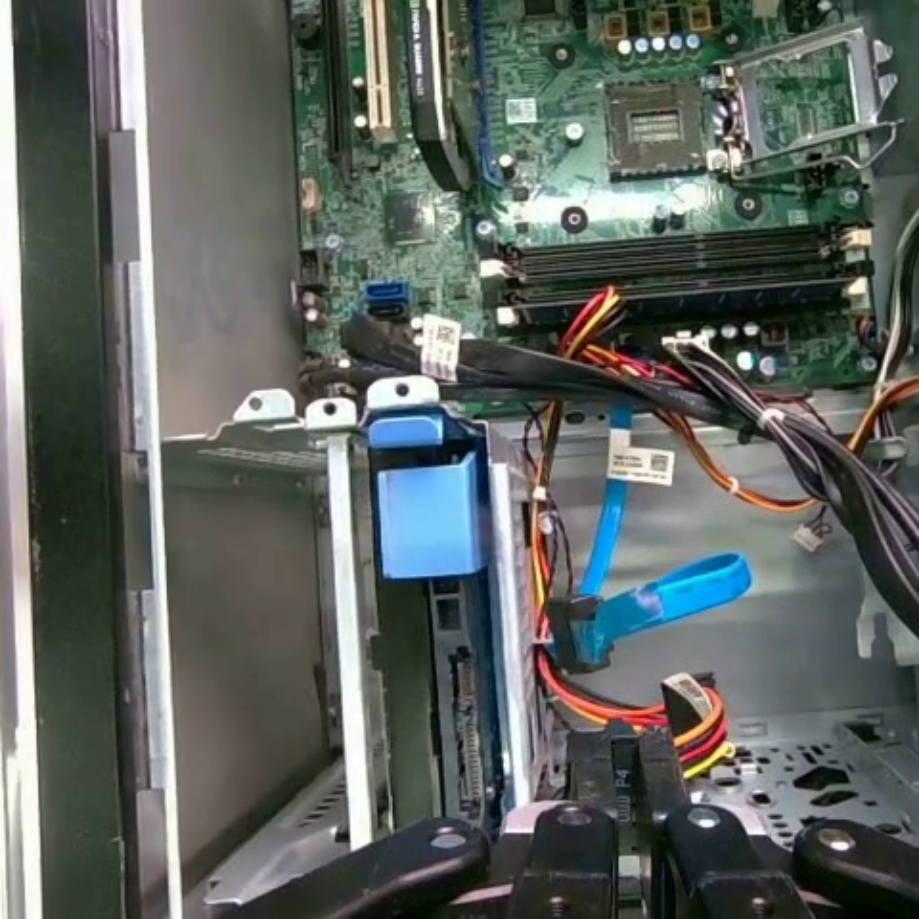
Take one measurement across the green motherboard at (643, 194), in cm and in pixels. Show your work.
True size ≈ 24.2 cm
Edge pixels: (299, 194), (864, 194)
Size in pixels = 864 − 299 = 565 px
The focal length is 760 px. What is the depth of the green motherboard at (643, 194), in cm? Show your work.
Distance = focal length × true size / size in pixels = 760 × 24.2 / 565 = 32.6 cm
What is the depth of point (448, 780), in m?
0.18
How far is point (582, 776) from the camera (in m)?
0.13
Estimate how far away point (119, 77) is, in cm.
17.8
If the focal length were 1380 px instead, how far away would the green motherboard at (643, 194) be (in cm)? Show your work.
Distance = focal length × true size / size in pixels = 1380 × 24.2 / 565 = 59.1 cm
